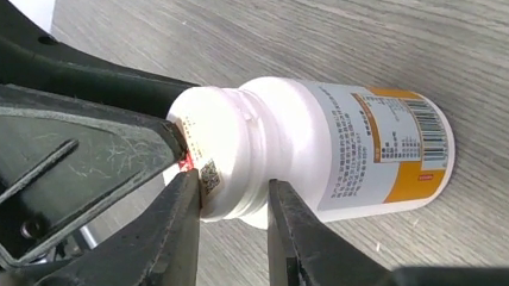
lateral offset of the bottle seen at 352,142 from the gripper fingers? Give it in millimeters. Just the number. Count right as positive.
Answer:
37
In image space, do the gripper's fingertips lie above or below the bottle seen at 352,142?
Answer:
below
